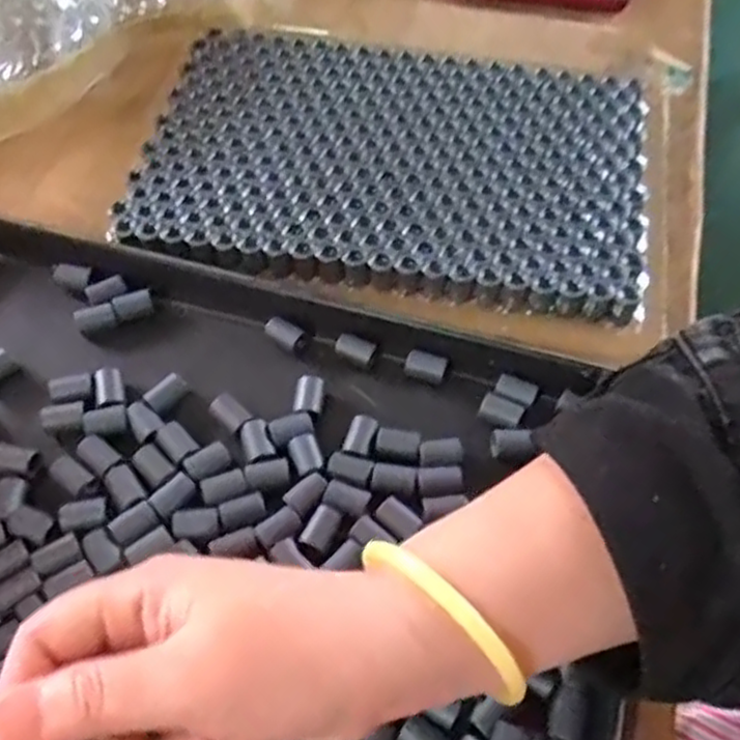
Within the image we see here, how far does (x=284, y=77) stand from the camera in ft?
1.555

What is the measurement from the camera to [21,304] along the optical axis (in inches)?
15.77

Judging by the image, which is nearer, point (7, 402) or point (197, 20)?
point (7, 402)

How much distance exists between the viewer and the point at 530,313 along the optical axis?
39.6 cm

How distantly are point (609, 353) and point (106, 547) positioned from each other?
0.874 ft

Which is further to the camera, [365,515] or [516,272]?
[516,272]

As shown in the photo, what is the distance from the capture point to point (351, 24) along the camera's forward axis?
549mm

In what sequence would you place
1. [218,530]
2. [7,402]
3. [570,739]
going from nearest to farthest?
[570,739] → [218,530] → [7,402]

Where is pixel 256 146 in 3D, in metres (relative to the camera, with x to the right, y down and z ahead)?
(-0.067, -0.132, 0.441)

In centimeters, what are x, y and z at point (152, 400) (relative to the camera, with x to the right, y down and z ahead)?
(-10.6, 1.5, 36.4)

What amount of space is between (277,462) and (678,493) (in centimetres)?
17.4

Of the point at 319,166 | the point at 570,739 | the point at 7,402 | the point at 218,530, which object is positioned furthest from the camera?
the point at 319,166

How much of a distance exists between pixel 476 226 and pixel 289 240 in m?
0.102

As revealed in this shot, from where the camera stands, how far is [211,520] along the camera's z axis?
332 millimetres

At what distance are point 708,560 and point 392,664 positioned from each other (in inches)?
4.57

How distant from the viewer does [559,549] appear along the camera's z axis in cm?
24.8

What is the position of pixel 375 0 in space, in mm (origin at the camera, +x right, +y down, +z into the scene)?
(4, -279, 562)

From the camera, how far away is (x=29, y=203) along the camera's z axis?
0.447 meters

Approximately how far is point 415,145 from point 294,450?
204mm

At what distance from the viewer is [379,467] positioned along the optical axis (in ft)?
1.134

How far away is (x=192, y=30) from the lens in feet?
1.605

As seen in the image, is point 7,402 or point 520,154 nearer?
point 7,402

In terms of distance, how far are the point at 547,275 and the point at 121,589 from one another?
0.853 ft
